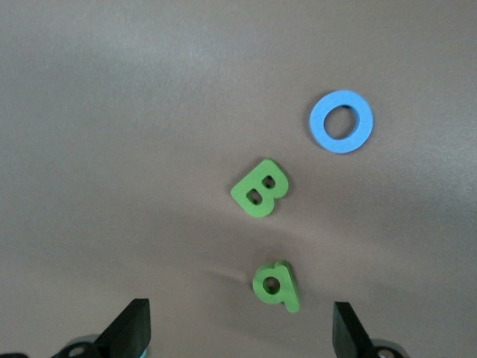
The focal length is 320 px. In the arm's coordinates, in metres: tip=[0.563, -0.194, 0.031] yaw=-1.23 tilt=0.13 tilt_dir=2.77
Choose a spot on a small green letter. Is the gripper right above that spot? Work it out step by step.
Small green letter: pixel (274, 285)
Where the gripper would land: (250, 284)
Error right in the image ≈ 0.015 m
Error up in the image ≈ 0.000 m
Image right, in the arm's axes = (cos(yaw), sin(yaw)) = (cos(-1.23), sin(-1.23)) = (0.334, -0.942)
Image up, in the arm's axes = (-sin(yaw), cos(yaw)) = (0.942, 0.334)
Move = error right × image right + error up × image up = 0.015 × (0.334, -0.942) + 0.000 × (0.942, 0.334) = (0.005, -0.014) m
New position = tip + move = (0.563, -0.194) + (0.005, -0.014) = (0.568, -0.208) m
Length of the move = √(0.005² + (-0.014)²) = 0.015 m
Lined up (within 0.02 m)? 0.015 < 0.02, so yes
